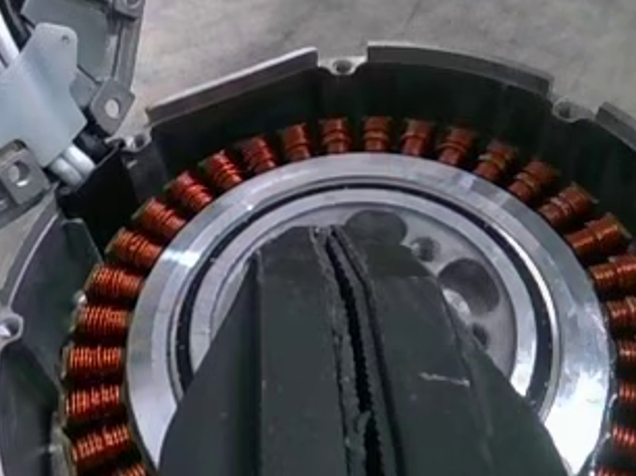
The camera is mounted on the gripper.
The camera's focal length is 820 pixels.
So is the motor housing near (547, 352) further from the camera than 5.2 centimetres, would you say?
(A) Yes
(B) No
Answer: (A)
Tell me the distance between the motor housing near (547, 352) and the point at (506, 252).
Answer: 1.5 centimetres
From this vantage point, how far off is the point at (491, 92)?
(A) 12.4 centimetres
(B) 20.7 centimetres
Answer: (A)
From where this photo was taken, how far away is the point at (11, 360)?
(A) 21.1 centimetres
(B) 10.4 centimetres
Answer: (B)
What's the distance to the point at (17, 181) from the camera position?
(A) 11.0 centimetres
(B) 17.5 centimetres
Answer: (A)
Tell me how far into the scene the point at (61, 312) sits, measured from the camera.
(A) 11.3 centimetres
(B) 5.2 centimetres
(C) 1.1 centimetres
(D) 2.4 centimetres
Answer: (A)
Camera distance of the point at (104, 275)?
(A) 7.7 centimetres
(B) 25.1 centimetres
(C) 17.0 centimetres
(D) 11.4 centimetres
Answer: (D)
